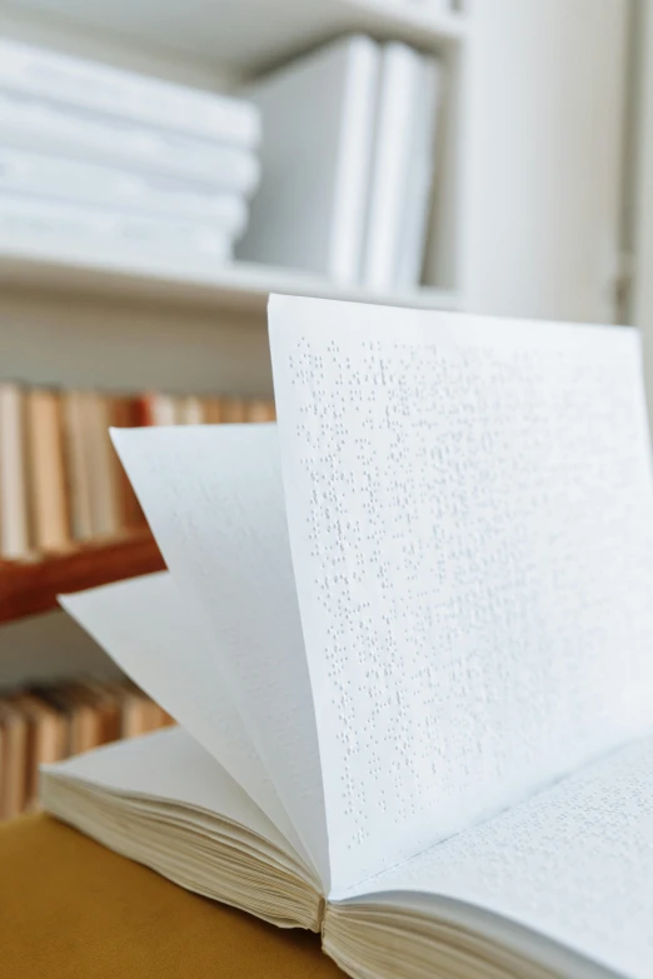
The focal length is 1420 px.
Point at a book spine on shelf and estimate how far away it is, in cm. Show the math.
Pixel: (354, 163)
Edge pixels: (344, 280), (367, 38)
Span in the image = √((367 - 344)² + (280 - 38)²) = 243 px
True span ≈ 26.3 cm
Depth = focal length · true span / span in the image = 1420 · 26.3 / 243 = 153.7 cm
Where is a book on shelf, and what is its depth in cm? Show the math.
Pixel: (347, 164)
Edge pixels: (332, 279), (364, 36)
Span in the image = √((364 - 332)² + (279 - 36)²) = 245 px
True span ≈ 26.9 cm
Depth = focal length · true span / span in the image = 1420 · 26.9 / 245 = 155.9 cm
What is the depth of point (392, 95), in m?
1.541
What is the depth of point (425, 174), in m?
1.601
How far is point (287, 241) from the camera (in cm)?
158.6
